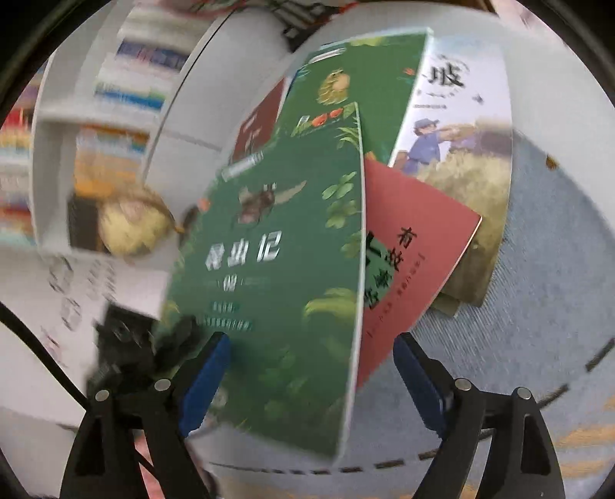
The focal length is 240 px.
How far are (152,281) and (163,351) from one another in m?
2.135

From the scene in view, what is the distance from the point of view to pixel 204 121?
0.431 metres

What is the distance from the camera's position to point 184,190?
558 mm

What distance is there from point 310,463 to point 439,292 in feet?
0.656

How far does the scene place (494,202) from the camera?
9.7 cm

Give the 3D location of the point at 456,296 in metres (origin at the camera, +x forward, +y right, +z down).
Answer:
(0.111, 0.080, 0.013)

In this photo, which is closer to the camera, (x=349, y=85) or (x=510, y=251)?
(x=510, y=251)

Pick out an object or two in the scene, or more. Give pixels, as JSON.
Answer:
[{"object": "green book", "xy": [276, 276]}]

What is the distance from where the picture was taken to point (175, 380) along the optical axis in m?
0.072

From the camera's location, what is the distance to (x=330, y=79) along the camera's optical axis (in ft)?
0.574

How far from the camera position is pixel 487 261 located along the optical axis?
99 millimetres

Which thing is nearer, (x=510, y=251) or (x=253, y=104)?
(x=510, y=251)

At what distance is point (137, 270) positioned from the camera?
173.5 centimetres

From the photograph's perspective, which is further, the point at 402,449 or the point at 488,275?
the point at 402,449

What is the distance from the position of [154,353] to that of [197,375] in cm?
7.5

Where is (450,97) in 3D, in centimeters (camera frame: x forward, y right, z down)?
(11.0, 9.9, -12.3)

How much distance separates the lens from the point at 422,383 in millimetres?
77

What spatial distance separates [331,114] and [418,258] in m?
0.144
